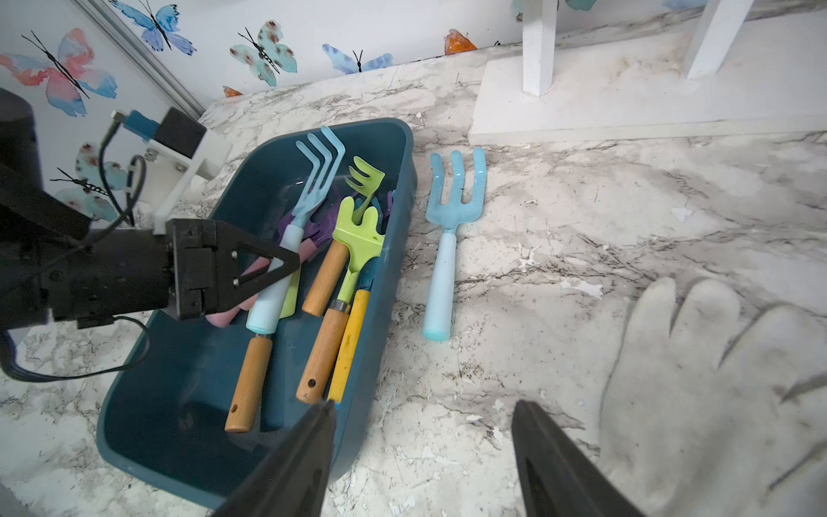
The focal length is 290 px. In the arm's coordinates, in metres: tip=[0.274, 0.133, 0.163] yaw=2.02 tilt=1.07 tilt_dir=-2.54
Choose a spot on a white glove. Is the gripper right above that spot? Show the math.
White glove: at (716, 380)
Where the gripper would land: (473, 444)
Gap right in the image ≈ 0.165 m
Gap up in the image ≈ 0.032 m
Image right, in the arm's axes = (cos(yaw), sin(yaw)) = (cos(2.02), sin(2.02)) = (-0.434, 0.901)
Image up, in the arm's axes = (-sin(yaw), cos(yaw)) = (-0.901, -0.434)
Move = gap right × image right + gap up × image up = 0.165 × (-0.434, 0.901) + 0.032 × (-0.901, -0.434) = (-0.100, 0.135) m
Goal = tip + move = (0.274, 0.133) + (-0.100, 0.135) = (0.174, 0.268) m
Length of the move = √((-0.100)² + 0.135²) = 0.168 m
Lined up (within 0.02 m)? 0.168 ≥ 0.02, so no
